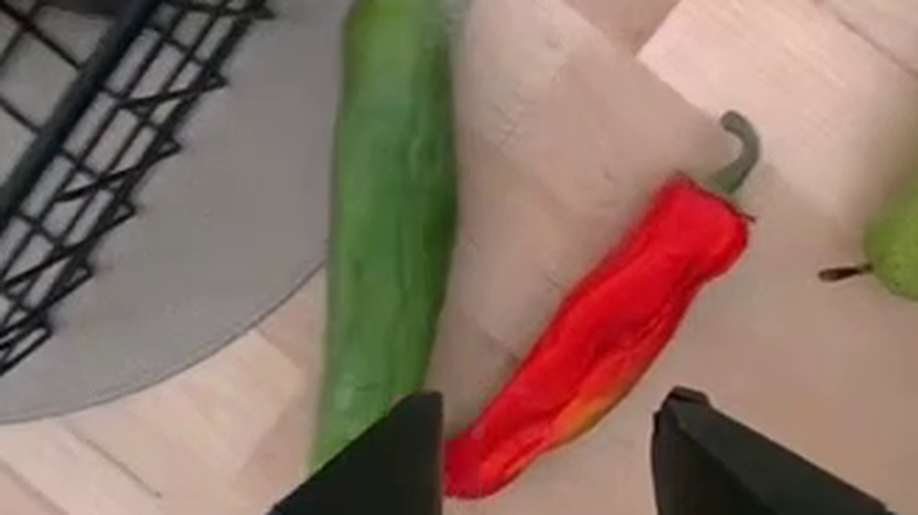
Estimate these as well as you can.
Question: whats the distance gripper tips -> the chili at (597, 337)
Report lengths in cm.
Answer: Looks like 14.7 cm.

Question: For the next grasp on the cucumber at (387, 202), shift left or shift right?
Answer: Left!

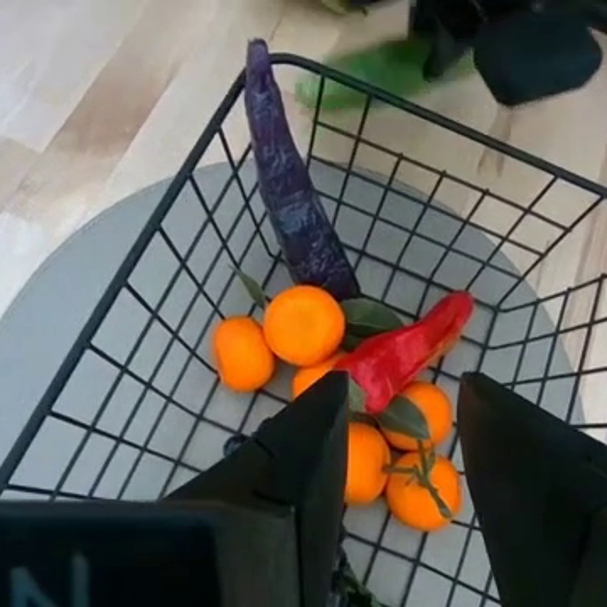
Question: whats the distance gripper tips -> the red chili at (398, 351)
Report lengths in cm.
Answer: Looks like 19.5 cm.

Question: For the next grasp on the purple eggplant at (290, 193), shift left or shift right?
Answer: Left!

